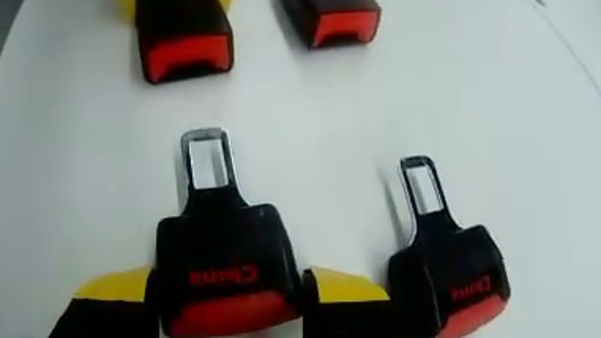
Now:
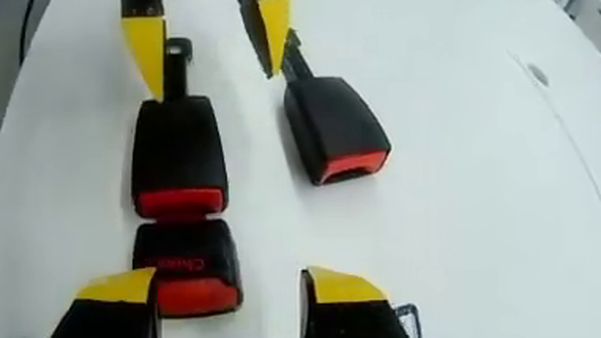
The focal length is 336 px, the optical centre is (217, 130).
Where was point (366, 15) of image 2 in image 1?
out of view
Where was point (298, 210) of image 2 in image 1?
[296, 74]
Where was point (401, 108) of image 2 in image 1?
[394, 6]
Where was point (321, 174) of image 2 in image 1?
[314, 36]
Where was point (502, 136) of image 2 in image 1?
[500, 42]
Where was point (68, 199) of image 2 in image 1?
[69, 80]
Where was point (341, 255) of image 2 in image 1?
[345, 116]
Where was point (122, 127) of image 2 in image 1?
[122, 20]
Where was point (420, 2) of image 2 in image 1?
out of view
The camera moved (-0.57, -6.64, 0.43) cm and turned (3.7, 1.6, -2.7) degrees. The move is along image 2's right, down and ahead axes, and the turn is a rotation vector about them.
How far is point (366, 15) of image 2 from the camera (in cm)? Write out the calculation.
Match in image 1: out of view, so can't triangulate
Depth ≈ 33.3 cm
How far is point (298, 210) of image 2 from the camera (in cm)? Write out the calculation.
Match in image 1: (296, 74)
Lens distortion: small
With the camera's turn undone = (296, 74) rotated by (-3.7, -1.6, 2.7) degrees = (288, 100)
Parallax in y = 100 − 210 = -110 px
Pixels from centre = 100 − 130 = -30 px
Depth = (focal length × move down − pixels from centre × move ahead) ÷ parallax = (336 × (-6.64) − (-30) × 0.43) ÷ (-110) = (-2231.04 − (-12.9)) ÷ (-110) = -2218.14 ÷ (-110) = 20.2 cm
